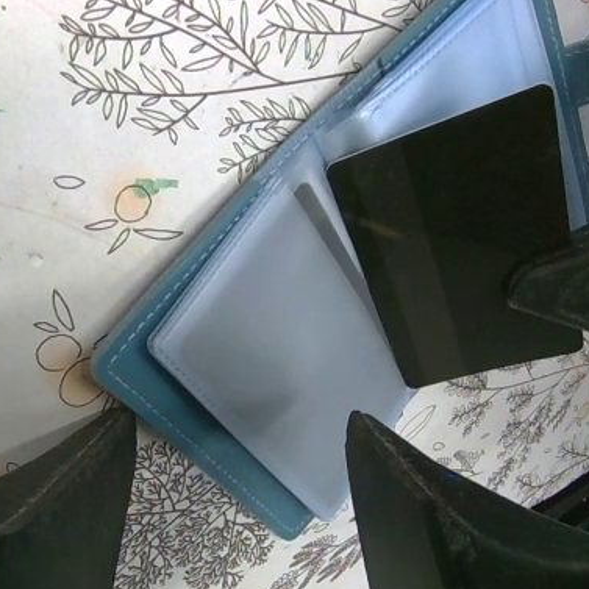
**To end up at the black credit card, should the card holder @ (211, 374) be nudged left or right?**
right

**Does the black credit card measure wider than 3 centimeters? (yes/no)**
yes

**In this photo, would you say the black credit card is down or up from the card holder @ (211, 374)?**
up

